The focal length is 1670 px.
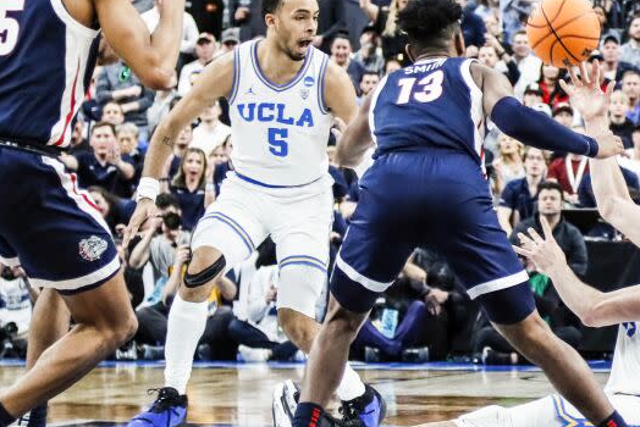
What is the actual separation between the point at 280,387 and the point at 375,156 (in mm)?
1300

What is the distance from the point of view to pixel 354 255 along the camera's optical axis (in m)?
7.04

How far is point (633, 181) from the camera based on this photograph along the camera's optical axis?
14732mm

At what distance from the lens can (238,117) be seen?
9.35m

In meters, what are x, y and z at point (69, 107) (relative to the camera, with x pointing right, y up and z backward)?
(-1.01, 0.43, -6.71)

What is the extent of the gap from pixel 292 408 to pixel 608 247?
23.8 feet

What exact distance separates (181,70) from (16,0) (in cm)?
1195

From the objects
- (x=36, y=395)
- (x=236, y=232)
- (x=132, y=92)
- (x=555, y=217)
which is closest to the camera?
(x=36, y=395)

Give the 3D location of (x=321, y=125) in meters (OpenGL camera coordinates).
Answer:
(0.01, 0.49, -9.28)

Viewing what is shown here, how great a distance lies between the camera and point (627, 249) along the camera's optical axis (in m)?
14.4

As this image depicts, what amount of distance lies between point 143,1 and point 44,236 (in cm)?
1308

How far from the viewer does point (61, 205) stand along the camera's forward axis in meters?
6.58

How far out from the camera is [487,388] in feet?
39.5

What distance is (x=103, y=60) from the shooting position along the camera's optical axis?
706 centimetres

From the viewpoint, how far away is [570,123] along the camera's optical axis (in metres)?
16.0

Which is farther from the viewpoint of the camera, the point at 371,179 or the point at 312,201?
the point at 312,201

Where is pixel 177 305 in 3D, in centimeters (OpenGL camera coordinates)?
(-78, -50, -910)

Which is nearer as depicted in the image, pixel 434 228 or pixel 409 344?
pixel 434 228

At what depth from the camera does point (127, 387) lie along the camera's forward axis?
12.3 metres

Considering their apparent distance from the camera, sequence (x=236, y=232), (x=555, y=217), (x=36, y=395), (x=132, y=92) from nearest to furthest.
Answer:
(x=36, y=395) < (x=236, y=232) < (x=555, y=217) < (x=132, y=92)

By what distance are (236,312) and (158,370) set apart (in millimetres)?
1327

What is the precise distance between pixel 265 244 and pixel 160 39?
856 centimetres

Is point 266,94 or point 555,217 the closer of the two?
point 266,94
